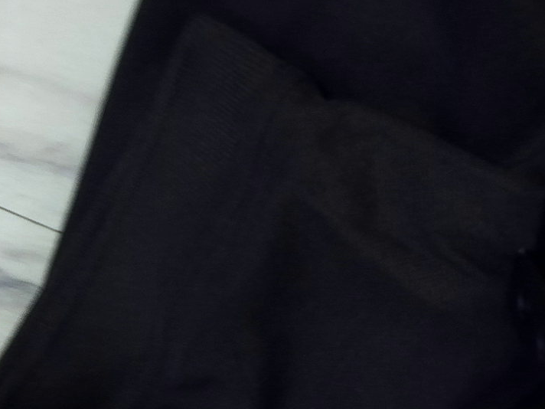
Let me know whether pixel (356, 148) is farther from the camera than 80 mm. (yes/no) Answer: yes
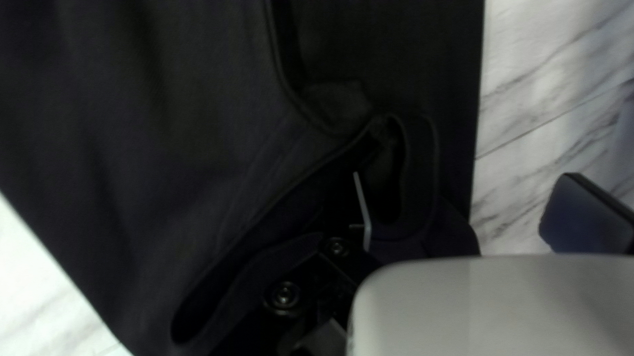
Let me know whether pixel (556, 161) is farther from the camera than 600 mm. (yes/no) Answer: no
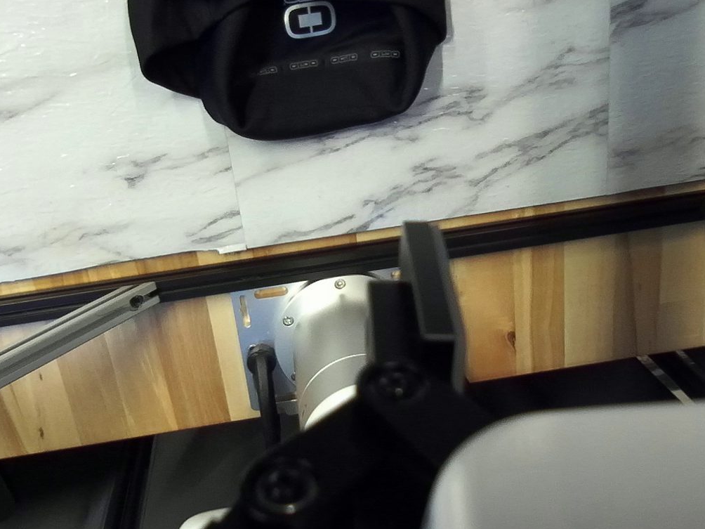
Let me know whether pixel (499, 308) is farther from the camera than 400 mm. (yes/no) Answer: yes
